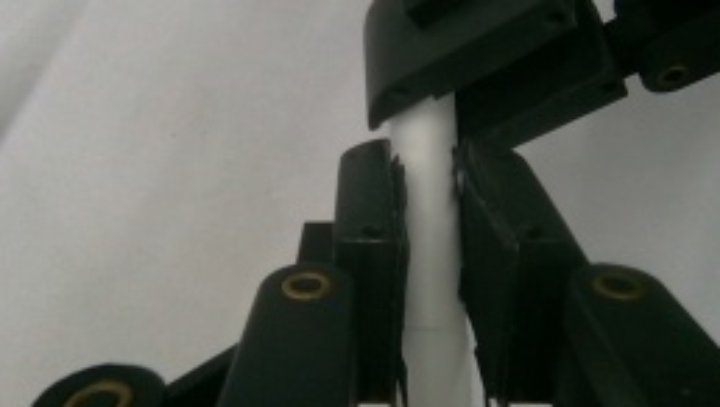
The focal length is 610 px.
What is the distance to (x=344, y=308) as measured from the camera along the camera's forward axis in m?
0.07

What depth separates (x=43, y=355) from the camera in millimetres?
172

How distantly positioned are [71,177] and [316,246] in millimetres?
124

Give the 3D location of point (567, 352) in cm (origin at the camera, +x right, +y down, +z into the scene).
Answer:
(2.5, 1.8, 7.4)

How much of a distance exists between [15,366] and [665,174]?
0.648 ft

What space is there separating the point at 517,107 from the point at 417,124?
0.092 feet

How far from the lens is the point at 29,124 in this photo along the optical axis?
0.18m

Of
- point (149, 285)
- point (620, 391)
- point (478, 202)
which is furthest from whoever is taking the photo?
point (149, 285)

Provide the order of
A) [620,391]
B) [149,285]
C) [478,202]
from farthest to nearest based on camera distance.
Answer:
[149,285] > [478,202] > [620,391]

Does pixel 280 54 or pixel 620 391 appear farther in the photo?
pixel 280 54

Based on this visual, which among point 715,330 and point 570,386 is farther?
point 715,330

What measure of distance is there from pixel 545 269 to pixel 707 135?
0.15 m

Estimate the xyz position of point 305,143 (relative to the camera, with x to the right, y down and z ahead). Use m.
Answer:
(-0.017, -0.019, 0.184)

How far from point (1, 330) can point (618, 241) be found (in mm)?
179

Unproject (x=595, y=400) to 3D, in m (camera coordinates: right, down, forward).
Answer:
(0.026, 0.022, 0.068)

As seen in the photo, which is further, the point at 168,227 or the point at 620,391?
the point at 168,227

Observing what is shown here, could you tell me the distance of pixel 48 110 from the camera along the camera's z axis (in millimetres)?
184

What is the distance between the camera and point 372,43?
0.10 m

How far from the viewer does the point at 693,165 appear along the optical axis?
0.608 feet

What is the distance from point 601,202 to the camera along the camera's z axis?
0.18 meters

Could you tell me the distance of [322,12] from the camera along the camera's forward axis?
7.53 inches

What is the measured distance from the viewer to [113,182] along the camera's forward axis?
0.18 metres

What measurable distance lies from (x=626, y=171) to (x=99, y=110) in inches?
6.43
